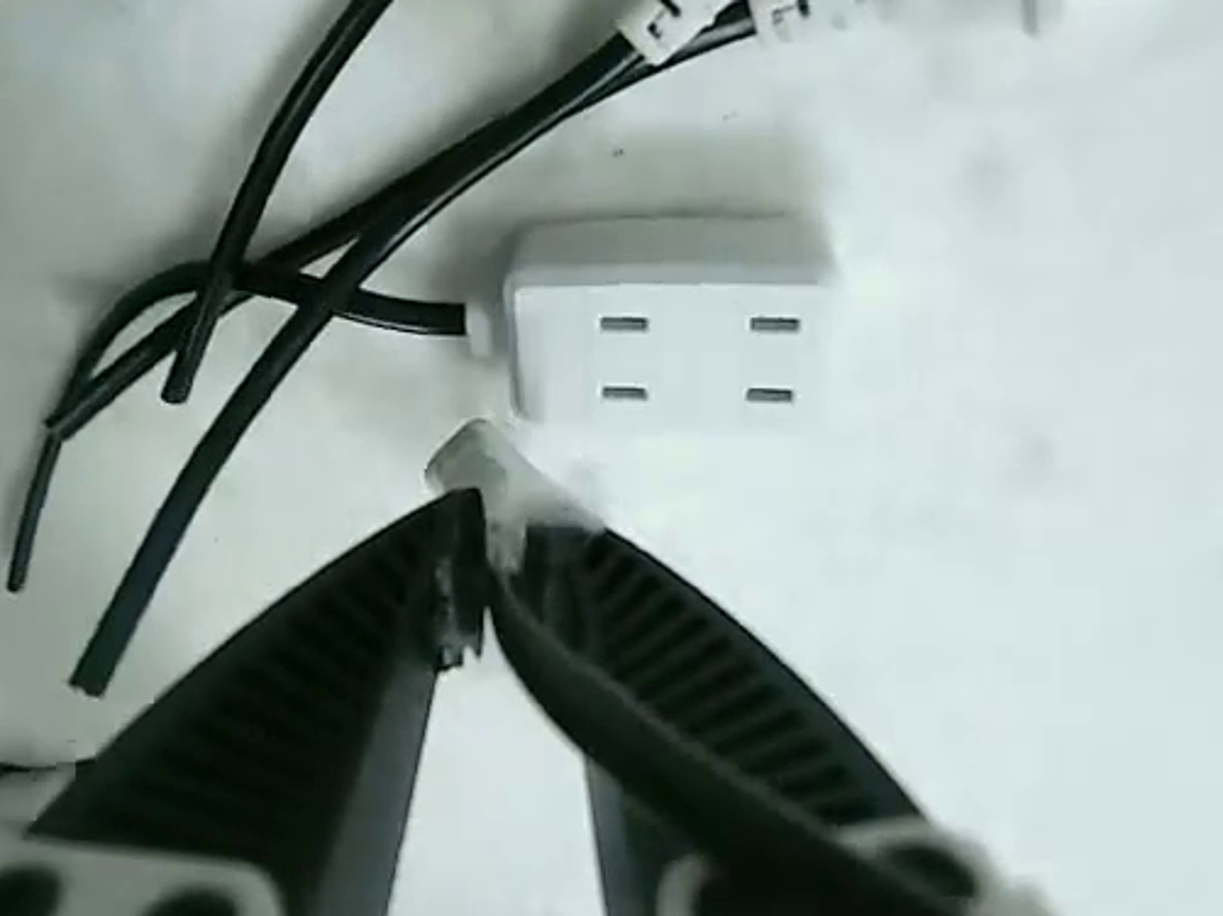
is the white outlet block thinner than 5 centimetres across
Return a boolean. -> True
Roughly how long would you say the white outlet block is, in cm? Just the number. -> 4.8
